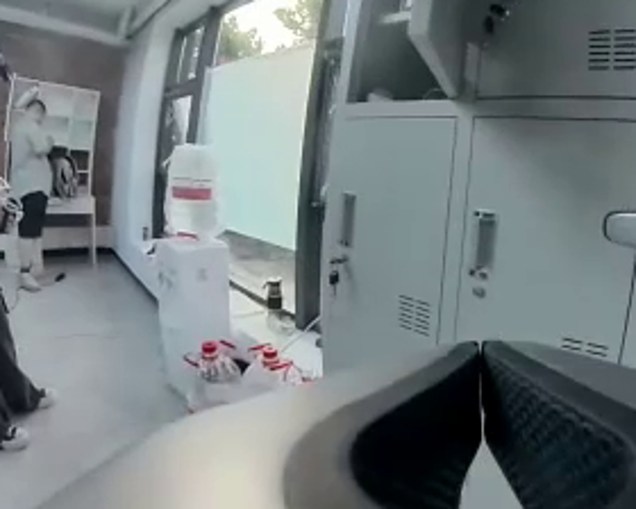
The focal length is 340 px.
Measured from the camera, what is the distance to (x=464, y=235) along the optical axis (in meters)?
0.494

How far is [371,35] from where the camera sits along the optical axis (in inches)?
23.33

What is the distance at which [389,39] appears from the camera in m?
0.563

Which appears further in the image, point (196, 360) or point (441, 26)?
point (196, 360)

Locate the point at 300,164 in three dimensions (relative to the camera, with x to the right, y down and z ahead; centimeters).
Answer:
(-9.9, -44.5, 177.2)

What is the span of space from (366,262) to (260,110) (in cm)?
180.7

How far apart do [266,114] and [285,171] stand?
40.9 cm

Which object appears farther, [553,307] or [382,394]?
[553,307]

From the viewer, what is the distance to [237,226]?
97.40 inches

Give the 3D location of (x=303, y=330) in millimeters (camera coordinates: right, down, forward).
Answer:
(-85, 399, 1927)

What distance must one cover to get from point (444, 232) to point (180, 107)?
3162 mm

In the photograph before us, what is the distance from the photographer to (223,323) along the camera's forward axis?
1860mm

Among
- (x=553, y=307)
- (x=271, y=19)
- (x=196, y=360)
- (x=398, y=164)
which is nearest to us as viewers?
(x=553, y=307)

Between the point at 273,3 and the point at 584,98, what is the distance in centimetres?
233.8

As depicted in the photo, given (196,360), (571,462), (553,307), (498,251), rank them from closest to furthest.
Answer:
(571,462), (553,307), (498,251), (196,360)

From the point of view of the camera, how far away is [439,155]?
508 millimetres

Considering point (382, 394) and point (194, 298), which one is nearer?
point (382, 394)

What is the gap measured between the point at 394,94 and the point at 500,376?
58.8 centimetres

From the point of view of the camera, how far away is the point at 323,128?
1.698 meters

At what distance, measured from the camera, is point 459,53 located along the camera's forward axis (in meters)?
0.405

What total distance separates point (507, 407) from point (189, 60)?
356.2 centimetres

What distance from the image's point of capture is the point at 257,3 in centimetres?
217.2

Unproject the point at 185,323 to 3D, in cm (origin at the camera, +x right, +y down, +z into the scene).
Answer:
(-61.4, 31.9, 170.5)
